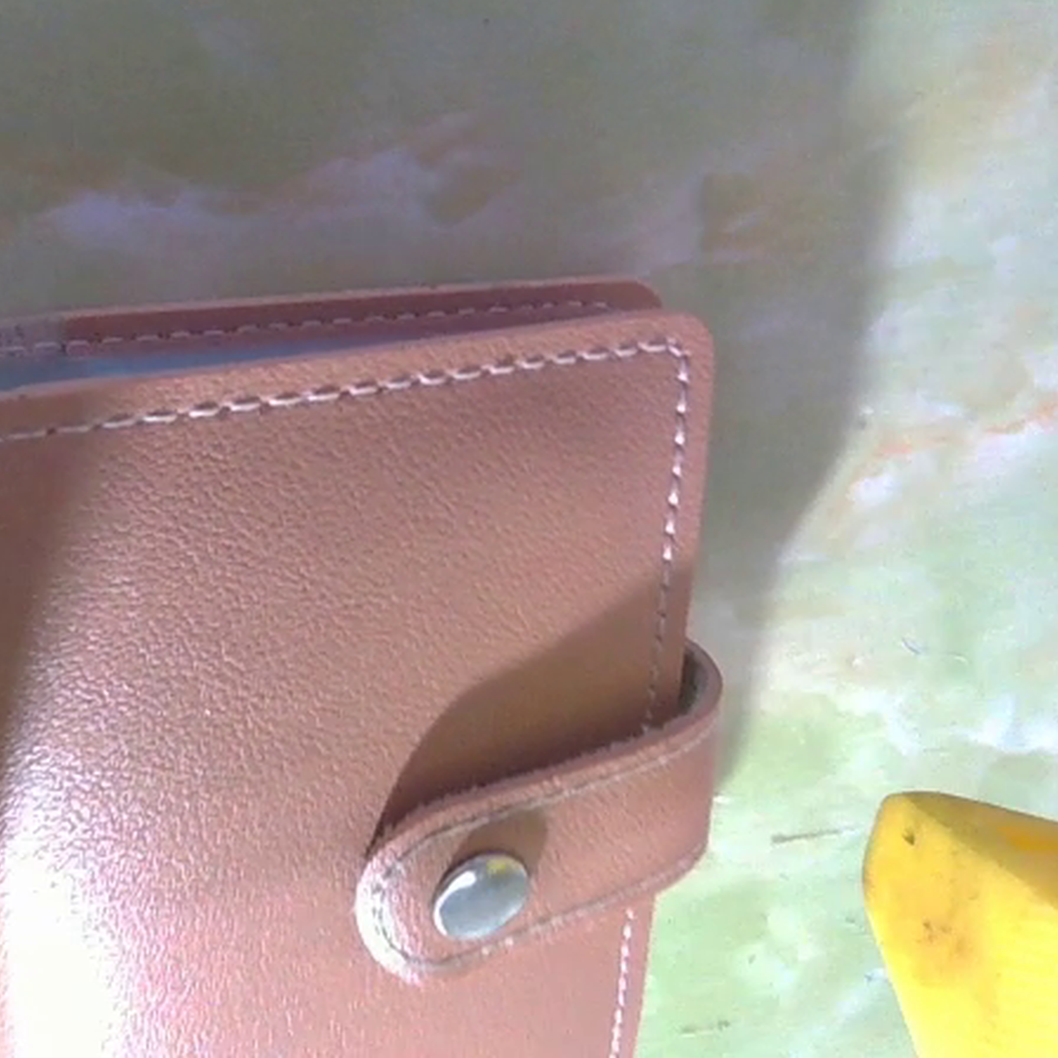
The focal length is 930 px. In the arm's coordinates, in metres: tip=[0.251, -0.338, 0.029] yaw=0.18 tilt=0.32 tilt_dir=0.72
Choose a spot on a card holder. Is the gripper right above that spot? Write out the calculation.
Card holder: pixel (294, 657)
Where the gripper would land: (421, 780)
Gap right in the picture: about -0.014 m
Gap up in the picture: about 0.021 m
Picture right, in the arm's axes = (cos(yaw), sin(yaw)) = (cos(0.18), sin(0.18)) = (0.984, 0.179)
Picture up, in the arm's axes = (-sin(yaw), cos(yaw)) = (-0.179, 0.984)
Move = gap right * picture right + gap up * picture up = -0.014 * (0.984, 0.179) + 0.021 * (-0.179, 0.984) = (-0.018, 0.018) m
Goal = tip + move = (0.251, -0.338) + (-0.018, 0.018) = (0.233, -0.320) m
Distance to move = sqrt((-0.018)^2 + 0.018^2) = 0.025 m
Lined up (within 0.02 m)? 0.025 >= 0.02, so no
